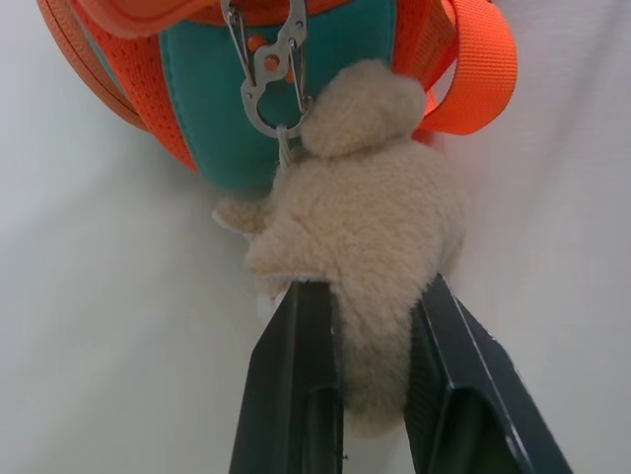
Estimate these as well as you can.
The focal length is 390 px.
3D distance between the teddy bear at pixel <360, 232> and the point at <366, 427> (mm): 35
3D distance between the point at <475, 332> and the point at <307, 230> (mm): 35
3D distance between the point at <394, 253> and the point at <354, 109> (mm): 32
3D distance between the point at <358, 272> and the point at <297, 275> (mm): 11
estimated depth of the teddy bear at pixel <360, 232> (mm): 73
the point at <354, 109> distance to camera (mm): 80
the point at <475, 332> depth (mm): 65
